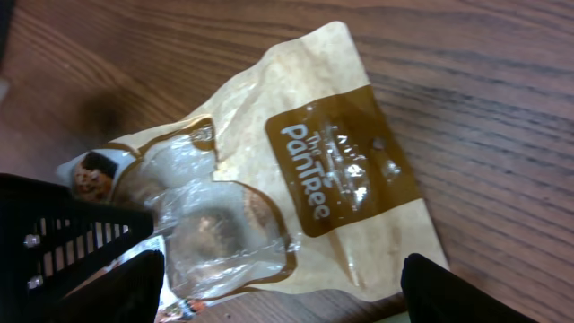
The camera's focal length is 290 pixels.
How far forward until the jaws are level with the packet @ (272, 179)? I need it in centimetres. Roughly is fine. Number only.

8

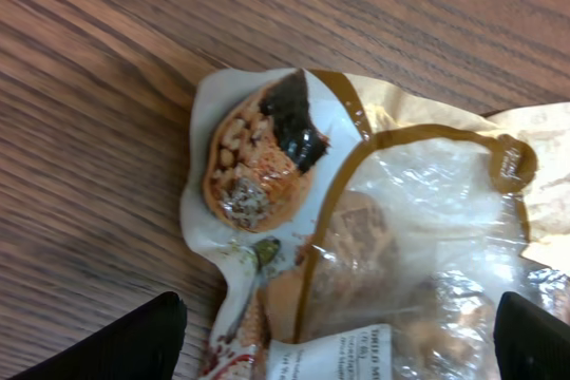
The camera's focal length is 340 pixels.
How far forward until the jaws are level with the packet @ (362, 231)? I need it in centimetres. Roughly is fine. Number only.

3

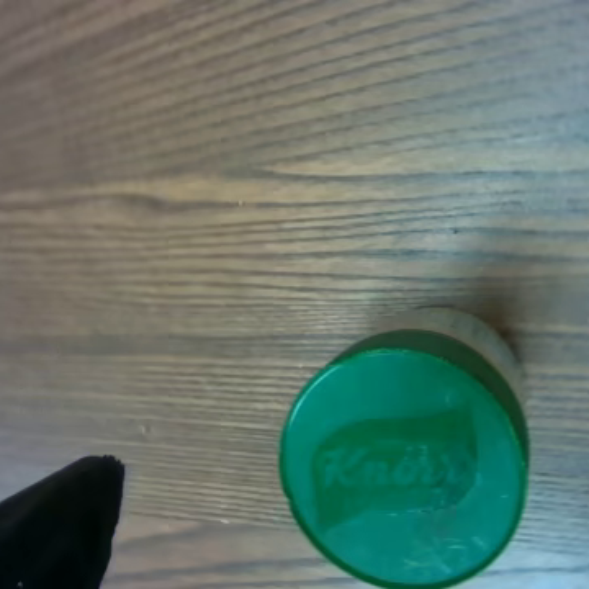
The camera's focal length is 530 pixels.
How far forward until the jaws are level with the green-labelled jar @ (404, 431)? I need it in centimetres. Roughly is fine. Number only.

3

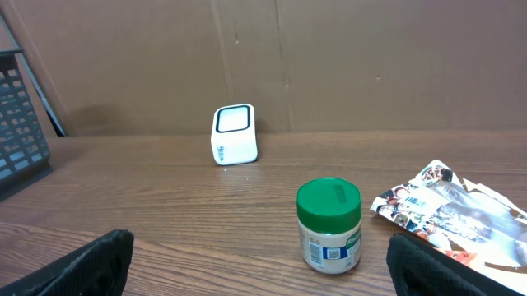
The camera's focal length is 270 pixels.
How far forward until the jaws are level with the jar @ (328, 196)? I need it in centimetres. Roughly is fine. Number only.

16

